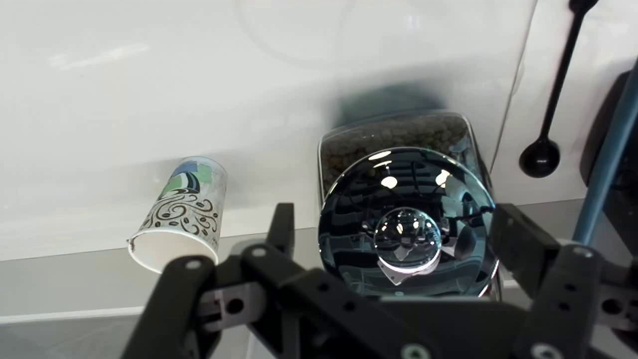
Where along the depth axis is the central knob at x=408, y=244, counting from the camera, in centimetres?
24.5
I want to know how far the silver lid at x=408, y=221 is from the camera. Report lengths in centimetres.
24.7
Judge whether the spot at x=161, y=93 lies more than 80 centimeters away from the camera.
No.
